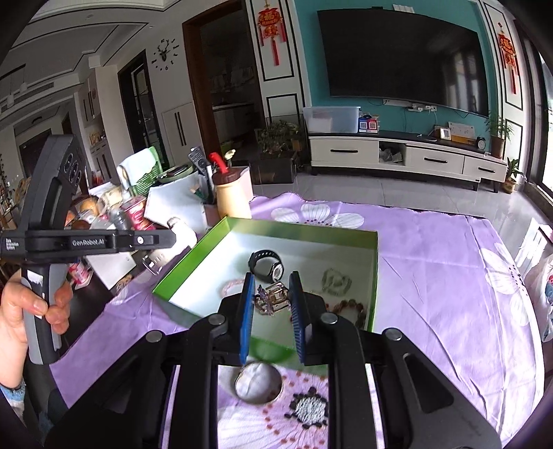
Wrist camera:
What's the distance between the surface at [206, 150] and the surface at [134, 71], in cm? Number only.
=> 248.8
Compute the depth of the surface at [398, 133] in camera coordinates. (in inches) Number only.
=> 62.2
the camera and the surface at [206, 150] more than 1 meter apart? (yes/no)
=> Yes.
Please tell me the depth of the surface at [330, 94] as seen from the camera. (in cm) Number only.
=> 164.0
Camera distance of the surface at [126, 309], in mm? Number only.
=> 308
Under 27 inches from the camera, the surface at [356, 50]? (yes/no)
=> No.
